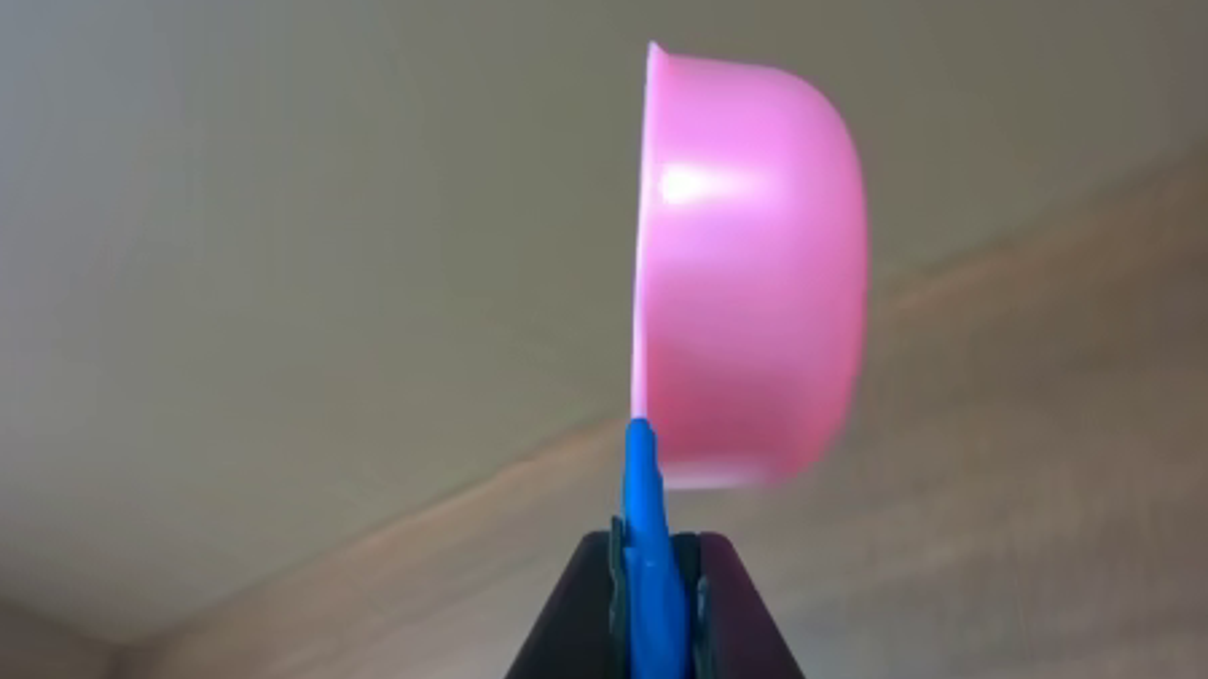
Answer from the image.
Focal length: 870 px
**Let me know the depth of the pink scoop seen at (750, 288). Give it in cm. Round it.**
About 12 cm.

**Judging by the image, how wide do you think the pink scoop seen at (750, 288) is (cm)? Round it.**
About 3 cm.

